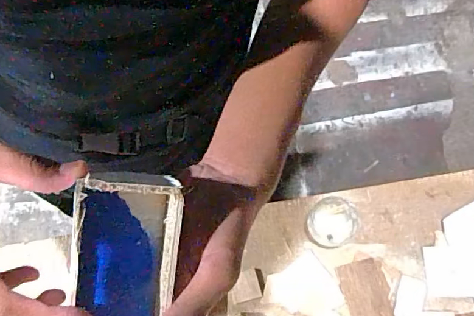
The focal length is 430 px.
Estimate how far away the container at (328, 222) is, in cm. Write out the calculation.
Opposite edges: (331, 196), (331, 249)
Real size ≈ 7.8 cm
Apparent size = 249 - 196 = 53 px
Distance = focal length * real size / apparent size = 430 * 7.8 / 53 = 63.3 cm
